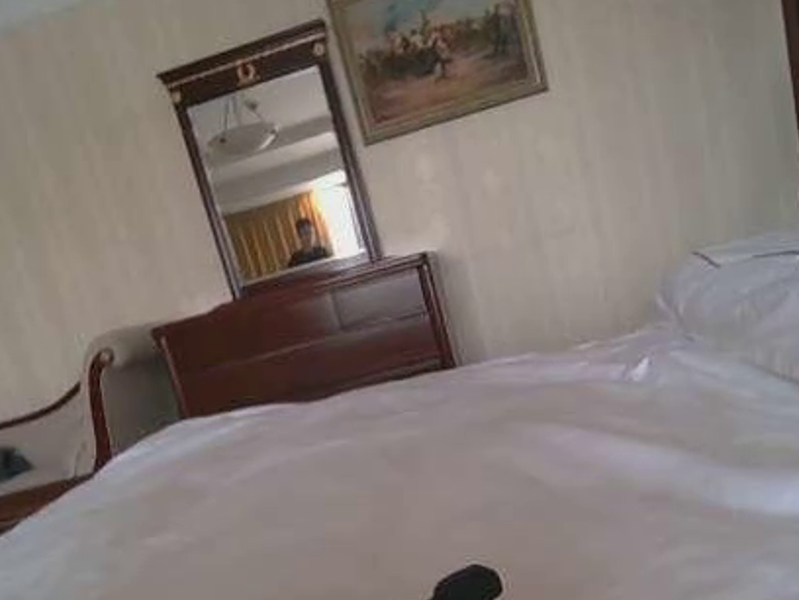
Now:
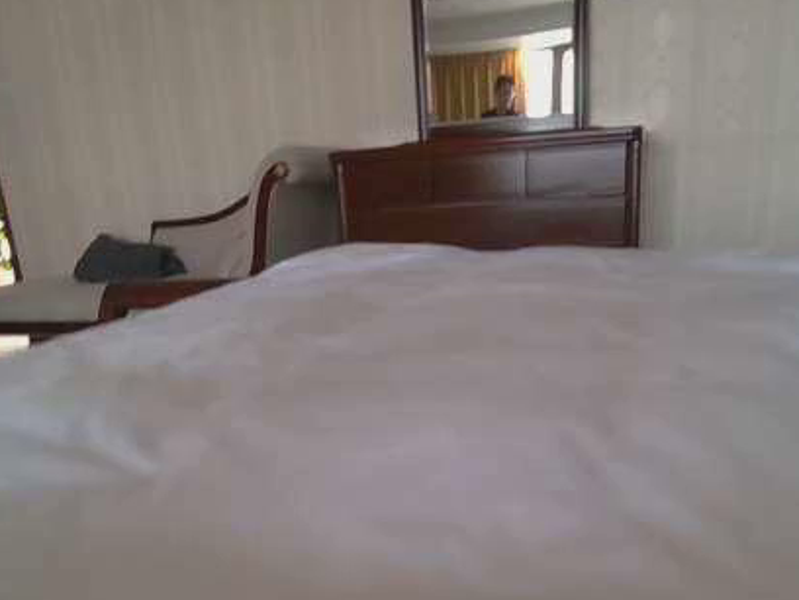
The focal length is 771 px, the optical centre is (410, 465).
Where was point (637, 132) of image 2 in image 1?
[424, 257]
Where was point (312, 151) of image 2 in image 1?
[133, 332]
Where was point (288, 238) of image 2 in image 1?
[127, 415]
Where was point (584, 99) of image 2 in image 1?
[372, 236]
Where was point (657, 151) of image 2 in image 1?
[448, 267]
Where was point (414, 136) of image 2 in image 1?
[228, 296]
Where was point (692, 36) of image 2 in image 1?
[450, 168]
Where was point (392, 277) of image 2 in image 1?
[218, 454]
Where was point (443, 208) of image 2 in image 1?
[269, 357]
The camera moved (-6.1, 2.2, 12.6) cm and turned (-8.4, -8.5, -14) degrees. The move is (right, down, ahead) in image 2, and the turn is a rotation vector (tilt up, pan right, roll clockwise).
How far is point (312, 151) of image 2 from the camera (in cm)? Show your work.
Same point in image 1: (133, 332)
Lens distortion: small
Corrected for the turn = (133, 332) rotated by (8.4, 8.5, 14) degrees = (300, 170)
Disparity in y = 170 - 151 = 19 px
Pixels from centre = 170 - 465 = -295 px
Depth = (focal length × move down - pixels from centre × move ahead) / disparity = (771 × 2.2 - (-295) × 12.6) / 19 = (1696.2 - (-3717)) / 19 = 5413.2 / 19 = 284.9 cm
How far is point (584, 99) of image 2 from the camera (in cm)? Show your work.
Same point in image 1: (372, 236)
Lens distortion: small
Corrected for the turn = (372, 236) rotated by (8.4, 8.5, 14) degrees = (562, 116)
Disparity in x = 562 - 584 = -22 px
Pixels from centre = 562 - 410 = 152 px
Depth = (focal length × move right - pixels from centre × move ahead) / disparity = (771 × (-6.1) - 152 × 12.6) / (-22) = (-4703.1 - 1915.2) / (-22) = -6618.3 / (-22) = 300.8 cm
